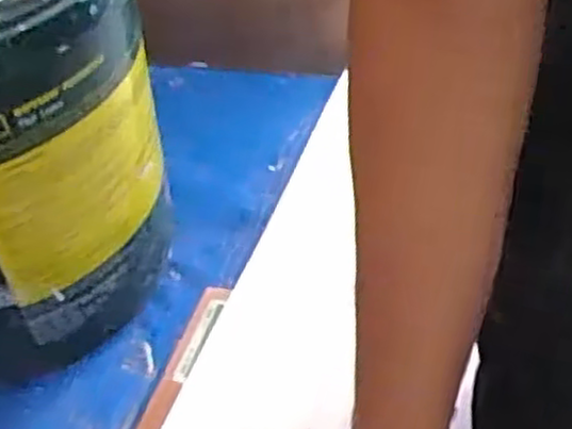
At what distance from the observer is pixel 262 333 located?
597 millimetres

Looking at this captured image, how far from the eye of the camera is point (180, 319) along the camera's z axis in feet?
2.103

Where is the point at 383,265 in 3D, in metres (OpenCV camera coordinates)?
(0.046, 0.022, 0.351)

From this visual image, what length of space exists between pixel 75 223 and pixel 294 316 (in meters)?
0.187

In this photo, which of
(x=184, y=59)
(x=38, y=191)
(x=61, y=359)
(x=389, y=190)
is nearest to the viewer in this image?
(x=389, y=190)

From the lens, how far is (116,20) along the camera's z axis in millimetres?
490

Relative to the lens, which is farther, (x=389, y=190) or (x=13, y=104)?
(x=13, y=104)

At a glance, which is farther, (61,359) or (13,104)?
(61,359)

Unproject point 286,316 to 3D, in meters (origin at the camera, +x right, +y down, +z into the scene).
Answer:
(0.002, 0.078, 0.607)

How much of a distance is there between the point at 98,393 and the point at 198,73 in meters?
0.369

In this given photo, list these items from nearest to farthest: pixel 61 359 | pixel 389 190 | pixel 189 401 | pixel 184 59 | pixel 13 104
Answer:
pixel 389 190 → pixel 13 104 → pixel 189 401 → pixel 61 359 → pixel 184 59

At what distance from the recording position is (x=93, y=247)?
0.547 meters

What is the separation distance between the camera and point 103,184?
52.9 centimetres

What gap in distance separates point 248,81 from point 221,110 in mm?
54

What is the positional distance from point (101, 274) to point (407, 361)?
292mm

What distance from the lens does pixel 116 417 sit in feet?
1.873

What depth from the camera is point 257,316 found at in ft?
1.989

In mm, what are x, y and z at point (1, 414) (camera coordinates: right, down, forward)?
(-206, 143, 588)

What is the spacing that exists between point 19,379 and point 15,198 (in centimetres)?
20.5

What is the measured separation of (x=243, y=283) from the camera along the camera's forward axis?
625 mm

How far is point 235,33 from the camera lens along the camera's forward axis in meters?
0.792

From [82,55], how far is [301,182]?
0.903ft

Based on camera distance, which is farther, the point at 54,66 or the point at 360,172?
the point at 54,66
